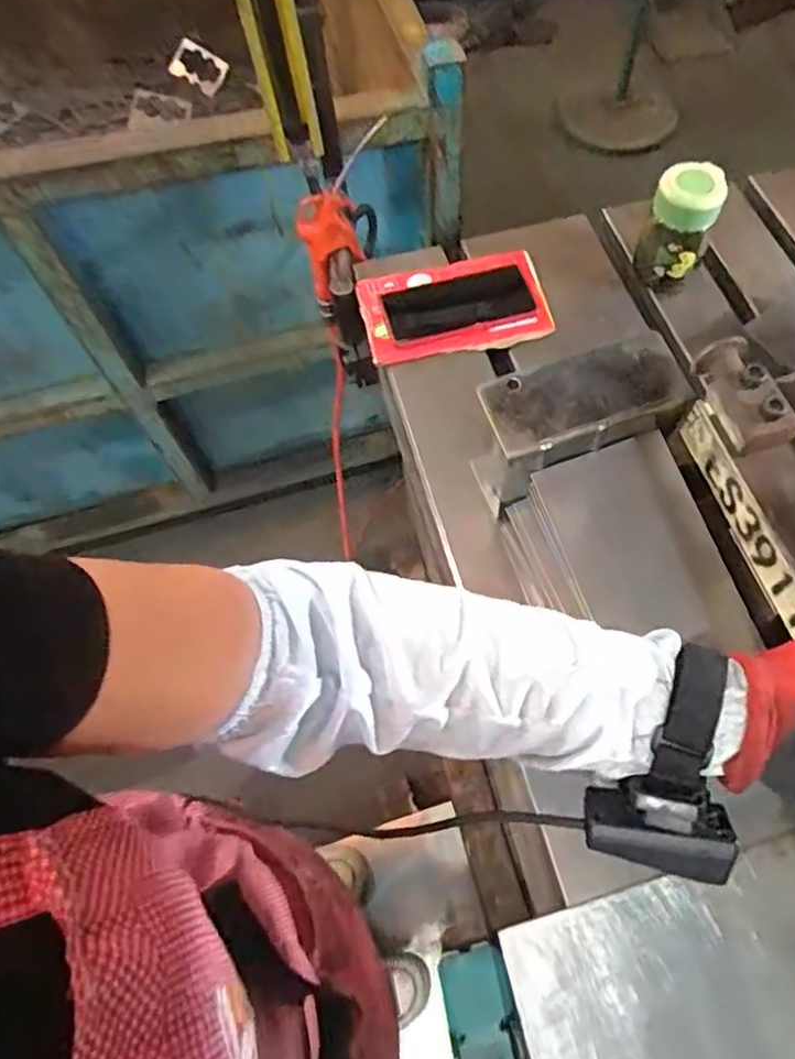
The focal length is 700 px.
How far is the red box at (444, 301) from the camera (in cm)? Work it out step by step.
Opposite edges: (364, 325), (545, 293)
True size ≈ 19.9 cm
Size in pixels = √((545 - 364)² + (325 - 293)²) = 184 px
Distance = focal length × true size / size in pixels = 700 × 19.9 / 184 = 75.7 cm
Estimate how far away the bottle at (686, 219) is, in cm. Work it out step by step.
Opposite edges: (705, 161), (649, 287)
True size ≈ 14.5 cm
Size in pixels = √((705 - 649)² + (287 - 161)²) = 138 px
Distance = focal length × true size / size in pixels = 700 × 14.5 / 138 = 73.6 cm
